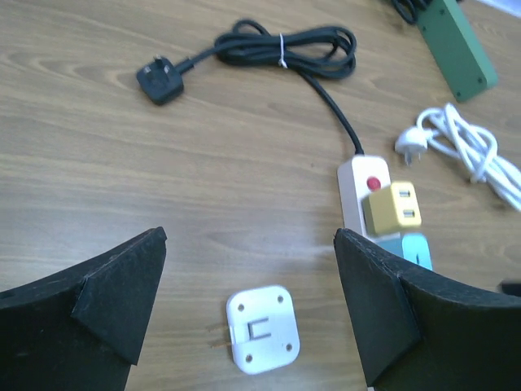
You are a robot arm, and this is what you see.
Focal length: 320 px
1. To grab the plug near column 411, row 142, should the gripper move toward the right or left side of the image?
right
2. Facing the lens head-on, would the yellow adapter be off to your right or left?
left
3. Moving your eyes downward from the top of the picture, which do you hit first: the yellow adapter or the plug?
the plug
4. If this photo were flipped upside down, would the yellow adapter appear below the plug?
no
